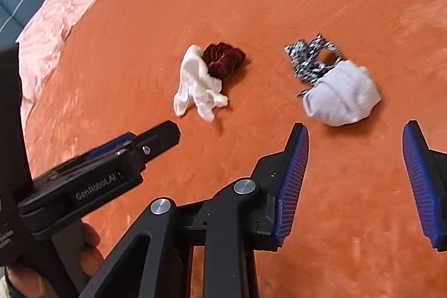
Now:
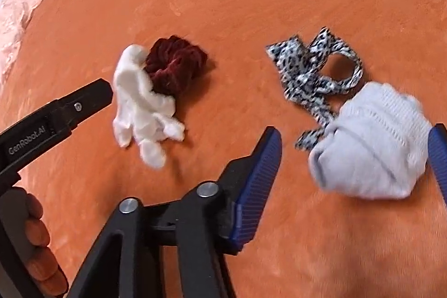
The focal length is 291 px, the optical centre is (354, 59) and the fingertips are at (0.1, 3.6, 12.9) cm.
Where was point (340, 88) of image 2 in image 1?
[327, 68]
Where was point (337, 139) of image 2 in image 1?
[318, 87]
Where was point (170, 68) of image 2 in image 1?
[221, 60]
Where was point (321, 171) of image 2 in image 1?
[309, 105]
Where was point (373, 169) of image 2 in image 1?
[336, 102]
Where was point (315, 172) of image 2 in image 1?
[307, 107]
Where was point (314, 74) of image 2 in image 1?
[312, 60]
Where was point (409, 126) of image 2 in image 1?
[357, 80]
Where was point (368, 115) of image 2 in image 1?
[335, 73]
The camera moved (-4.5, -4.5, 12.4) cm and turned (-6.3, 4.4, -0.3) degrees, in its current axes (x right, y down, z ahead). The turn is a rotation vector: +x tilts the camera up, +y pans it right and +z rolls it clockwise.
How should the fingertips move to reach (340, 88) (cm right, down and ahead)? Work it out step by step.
In image 1: (327, 68)
Lens distortion: small
Corrected for the turn = (327, 68) rotated by (6.3, -4.4, 0.3) degrees = (304, 36)
Shift in y = 36 − 88 = -52 px
Pixels from centre = 36 − 59 = -23 px
Depth = (focal length × move down − pixels from centre × move ahead) ÷ shift = (291 × (-4.5) − (-23) × 12.4) ÷ (-52) = (-1309.5 − (-285.2)) ÷ (-52) = -1024.3 ÷ (-52) = 19.7 cm
Right of the camera = (x − centre x) × depth ÷ focal length = (340 − 354) × 19.7 ÷ 291 = -0.9 cm
Down from the camera = (y − centre y) × depth ÷ focal length = (88 − 59) × 19.7 ÷ 291 = 2.0 cm
Offset = (right, down, depth) − fingertips = (-0.9, 2.0, 19.7) − (0.1, 3.6, 12.9) = (-1.0, -1.6, 6.8) cm
Between the fingers? no
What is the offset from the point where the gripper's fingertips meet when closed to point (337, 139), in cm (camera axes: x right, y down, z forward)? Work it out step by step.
In image 1: (318, 87)
Lens distortion: small
Corrected for the turn = (318, 87) rotated by (6.3, -4.4, 0.3) degrees = (295, 55)
Shift in y = 55 − 139 = -84 px
Pixels from centre = 55 − 59 = -4 px
Depth = (focal length × move down − pixels from centre × move ahead) ÷ shift = (291 × (-4.5) − (-4) × 12.4) ÷ (-84) = (-1309.5 − (-49.6)) ÷ (-84) = -1259.9 ÷ (-84) = 15.0 cm
Right of the camera = (x − centre x) × depth ÷ focal length = (337 − 354) × 15.0 ÷ 291 = -0.9 cm
Down from the camera = (y − centre y) × depth ÷ focal length = (139 − 59) × 15.0 ÷ 291 = 4.1 cm
Offset = (right, down, depth) − fingertips = (-0.9, 4.1, 15.0) − (0.1, 3.6, 12.9) = (-1.0, 0.5, 2.1) cm
Between the fingers? no
